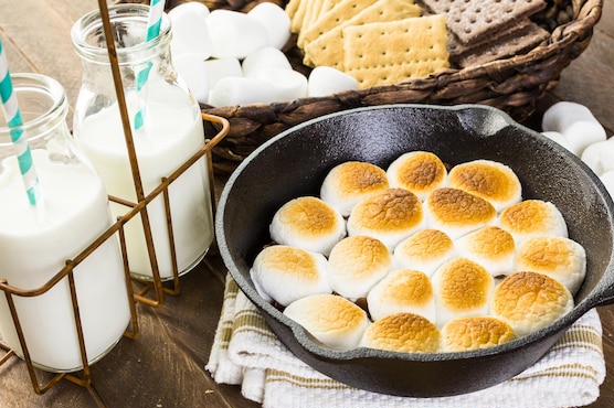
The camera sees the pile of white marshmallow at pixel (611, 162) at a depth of 81.8 cm.
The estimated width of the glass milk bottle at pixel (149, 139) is 7.1 cm.
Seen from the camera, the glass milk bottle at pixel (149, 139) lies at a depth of 67.8 cm.
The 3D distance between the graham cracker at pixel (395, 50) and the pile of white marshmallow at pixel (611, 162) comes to 18.3 cm.
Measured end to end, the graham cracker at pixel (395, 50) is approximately 7.8 cm.
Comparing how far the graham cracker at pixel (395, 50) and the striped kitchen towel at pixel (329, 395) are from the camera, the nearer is the striped kitchen towel.
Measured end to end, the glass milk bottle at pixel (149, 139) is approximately 16.0 cm.
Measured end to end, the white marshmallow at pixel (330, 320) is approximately 4.4 cm.
